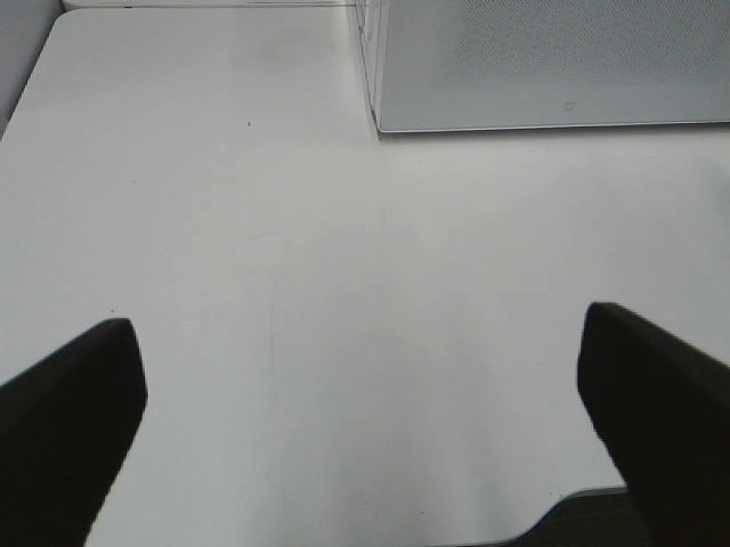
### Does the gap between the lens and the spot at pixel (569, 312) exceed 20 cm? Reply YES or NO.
YES.

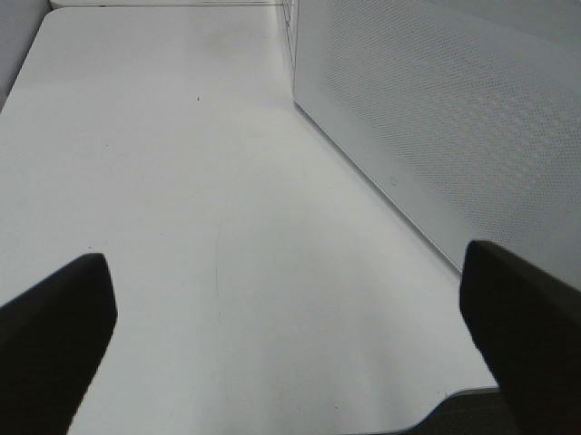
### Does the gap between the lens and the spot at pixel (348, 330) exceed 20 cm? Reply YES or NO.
YES.

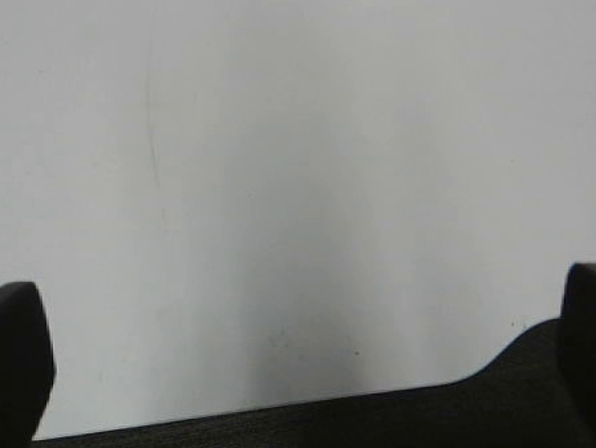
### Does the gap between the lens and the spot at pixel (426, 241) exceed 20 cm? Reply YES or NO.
YES.

